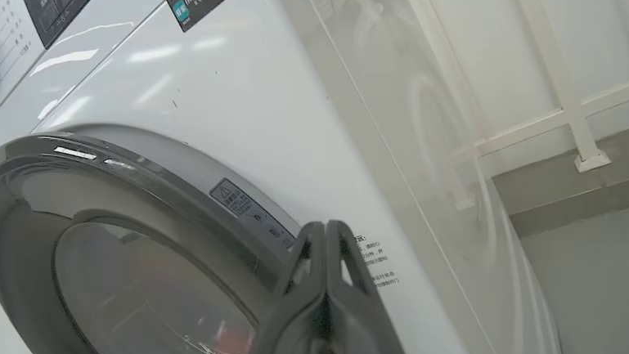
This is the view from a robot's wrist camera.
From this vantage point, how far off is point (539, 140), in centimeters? Around 104.7cm.
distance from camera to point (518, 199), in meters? The depth is 1.018m.
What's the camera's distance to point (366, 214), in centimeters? Depth: 24.3cm.
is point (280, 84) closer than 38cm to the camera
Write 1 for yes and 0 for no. 1
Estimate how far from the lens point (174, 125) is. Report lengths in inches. Close to 11.5in.
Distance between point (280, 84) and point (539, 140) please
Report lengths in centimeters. About 100.9cm.
